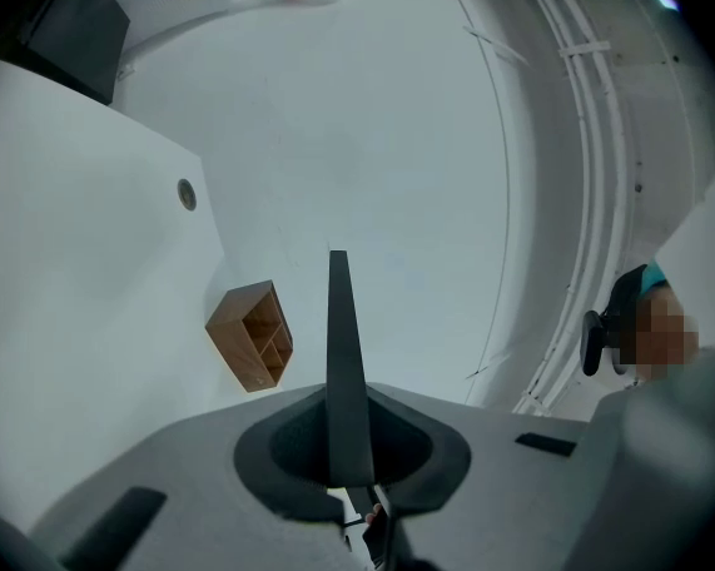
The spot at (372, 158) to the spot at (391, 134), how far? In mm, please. 126
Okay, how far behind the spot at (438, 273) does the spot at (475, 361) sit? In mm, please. 356
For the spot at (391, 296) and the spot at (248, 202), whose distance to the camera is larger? spot at (391, 296)
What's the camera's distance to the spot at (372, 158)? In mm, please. 610
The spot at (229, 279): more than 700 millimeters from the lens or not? Nope
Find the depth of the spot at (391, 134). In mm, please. 595
